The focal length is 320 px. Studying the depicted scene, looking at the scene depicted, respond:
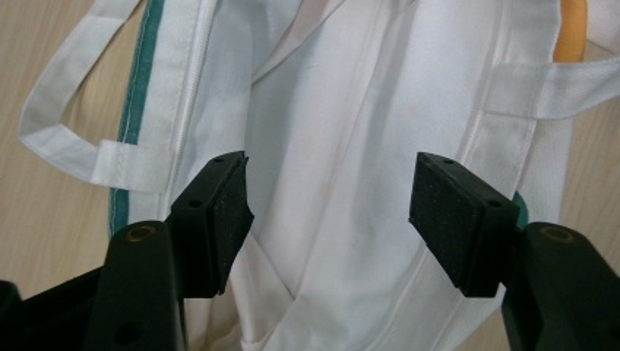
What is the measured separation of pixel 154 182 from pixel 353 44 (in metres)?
0.153

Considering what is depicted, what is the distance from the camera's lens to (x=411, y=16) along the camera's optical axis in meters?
0.175

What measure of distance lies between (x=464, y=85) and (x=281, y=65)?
121 mm

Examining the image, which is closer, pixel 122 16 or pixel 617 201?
pixel 617 201

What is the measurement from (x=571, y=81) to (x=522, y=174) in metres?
0.056

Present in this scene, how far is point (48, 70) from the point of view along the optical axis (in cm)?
24.8

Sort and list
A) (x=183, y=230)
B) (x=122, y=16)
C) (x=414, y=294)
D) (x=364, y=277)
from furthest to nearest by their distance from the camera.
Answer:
(x=122, y=16) > (x=364, y=277) > (x=414, y=294) > (x=183, y=230)

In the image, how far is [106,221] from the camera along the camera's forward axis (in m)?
0.258

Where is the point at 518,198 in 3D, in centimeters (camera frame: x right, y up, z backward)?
(11.2, -1.2, -16.9)

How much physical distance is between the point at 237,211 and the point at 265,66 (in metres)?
0.141

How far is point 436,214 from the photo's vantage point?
9.7cm

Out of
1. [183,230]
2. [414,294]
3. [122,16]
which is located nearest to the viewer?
[183,230]

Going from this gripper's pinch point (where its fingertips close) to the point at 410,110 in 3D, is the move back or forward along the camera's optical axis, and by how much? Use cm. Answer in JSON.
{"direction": "forward", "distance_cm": 6.5}

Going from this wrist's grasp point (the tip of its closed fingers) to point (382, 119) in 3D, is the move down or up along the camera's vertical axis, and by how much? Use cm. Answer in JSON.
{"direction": "up", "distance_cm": 3.5}

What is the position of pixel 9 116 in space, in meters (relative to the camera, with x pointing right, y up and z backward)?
(-0.266, 0.053, -0.280)

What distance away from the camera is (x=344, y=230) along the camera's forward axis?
8.30 inches

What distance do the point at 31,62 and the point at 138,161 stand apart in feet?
0.692

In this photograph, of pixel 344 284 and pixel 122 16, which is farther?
pixel 122 16

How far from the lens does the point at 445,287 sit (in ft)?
0.548

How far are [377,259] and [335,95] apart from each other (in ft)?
0.365

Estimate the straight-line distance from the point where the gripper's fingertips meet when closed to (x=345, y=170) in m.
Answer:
0.103

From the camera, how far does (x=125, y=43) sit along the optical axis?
10.14 inches

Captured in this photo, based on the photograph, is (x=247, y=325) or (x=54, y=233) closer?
(x=247, y=325)

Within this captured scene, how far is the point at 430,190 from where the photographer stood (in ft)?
0.327

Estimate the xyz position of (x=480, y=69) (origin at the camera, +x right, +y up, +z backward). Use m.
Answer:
(0.088, 0.055, -0.163)

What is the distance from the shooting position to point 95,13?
0.841 feet

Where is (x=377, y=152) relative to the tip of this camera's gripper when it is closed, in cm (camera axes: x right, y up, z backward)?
(2.9, 1.5, -7.2)
